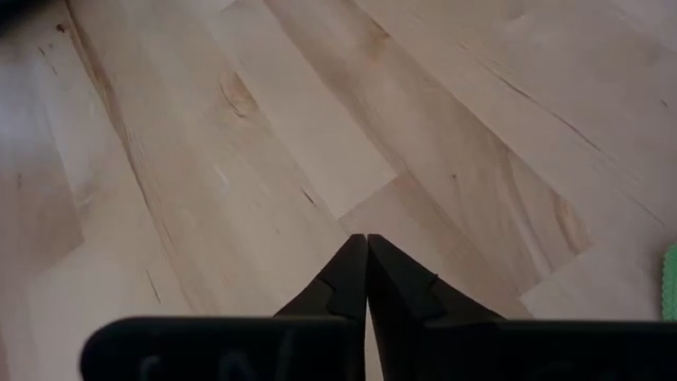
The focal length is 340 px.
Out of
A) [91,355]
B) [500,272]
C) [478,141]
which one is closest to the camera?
[91,355]

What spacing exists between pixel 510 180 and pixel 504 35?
8.9 cm

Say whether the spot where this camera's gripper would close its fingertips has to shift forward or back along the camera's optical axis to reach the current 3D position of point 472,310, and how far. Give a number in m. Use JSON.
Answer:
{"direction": "back", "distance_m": 0.049}

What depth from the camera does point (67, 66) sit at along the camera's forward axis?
27.6 cm

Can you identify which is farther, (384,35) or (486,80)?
(384,35)

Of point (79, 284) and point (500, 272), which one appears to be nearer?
point (500, 272)

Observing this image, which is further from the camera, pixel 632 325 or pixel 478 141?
pixel 478 141

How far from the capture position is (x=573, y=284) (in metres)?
0.14

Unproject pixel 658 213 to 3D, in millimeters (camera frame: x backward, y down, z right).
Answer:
(-147, 8, 138)

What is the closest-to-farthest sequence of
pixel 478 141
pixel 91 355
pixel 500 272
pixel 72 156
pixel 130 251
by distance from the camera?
1. pixel 91 355
2. pixel 500 272
3. pixel 478 141
4. pixel 130 251
5. pixel 72 156

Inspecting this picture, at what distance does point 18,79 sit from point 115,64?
3.84 inches

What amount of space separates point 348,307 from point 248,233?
0.453ft

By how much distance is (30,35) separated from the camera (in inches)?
11.93

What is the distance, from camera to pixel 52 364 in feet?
0.62

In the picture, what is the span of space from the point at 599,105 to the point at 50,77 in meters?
0.38

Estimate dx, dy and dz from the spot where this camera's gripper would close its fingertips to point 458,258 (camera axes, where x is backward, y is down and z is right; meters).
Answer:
(-0.050, 0.011, 0.045)

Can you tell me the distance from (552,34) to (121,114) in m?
0.28

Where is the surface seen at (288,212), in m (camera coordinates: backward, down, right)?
(-0.188, 0.010, -0.029)

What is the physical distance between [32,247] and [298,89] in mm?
201

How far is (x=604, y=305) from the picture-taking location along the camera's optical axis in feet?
0.46

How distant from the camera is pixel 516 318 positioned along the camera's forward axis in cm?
14.6

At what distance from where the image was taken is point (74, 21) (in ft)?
0.97

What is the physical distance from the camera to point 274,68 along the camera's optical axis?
0.736ft

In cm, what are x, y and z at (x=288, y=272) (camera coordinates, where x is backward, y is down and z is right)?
(-17.6, 4.0, -2.7)

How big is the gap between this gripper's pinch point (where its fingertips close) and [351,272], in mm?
34

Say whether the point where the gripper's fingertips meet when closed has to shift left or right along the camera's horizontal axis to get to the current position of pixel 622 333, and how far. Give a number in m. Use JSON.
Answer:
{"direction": "right", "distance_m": 0.019}

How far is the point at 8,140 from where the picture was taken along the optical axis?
261mm
